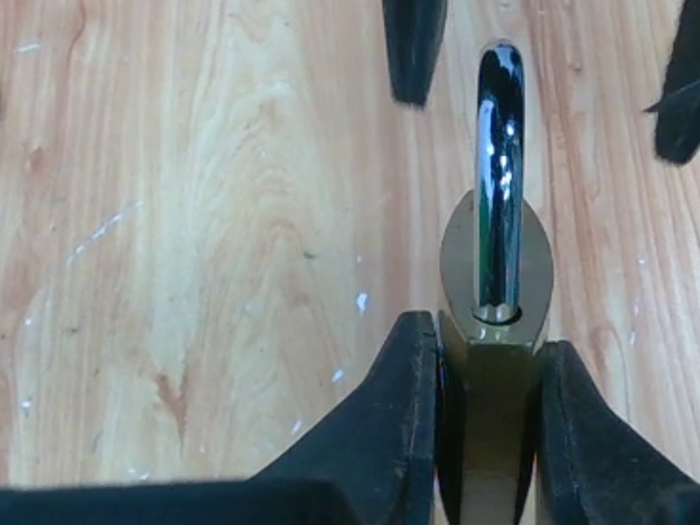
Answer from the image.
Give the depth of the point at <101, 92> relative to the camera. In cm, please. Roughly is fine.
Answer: Close to 34cm.
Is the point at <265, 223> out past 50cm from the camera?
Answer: No.
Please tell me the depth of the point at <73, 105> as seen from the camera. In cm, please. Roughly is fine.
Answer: I'd say 34cm.
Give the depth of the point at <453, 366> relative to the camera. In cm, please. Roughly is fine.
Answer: Somewhere near 11cm.
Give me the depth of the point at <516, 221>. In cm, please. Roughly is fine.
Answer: The camera is 11cm from the point at <516, 221>.
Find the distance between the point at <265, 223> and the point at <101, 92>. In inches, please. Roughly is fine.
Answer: About 4in.
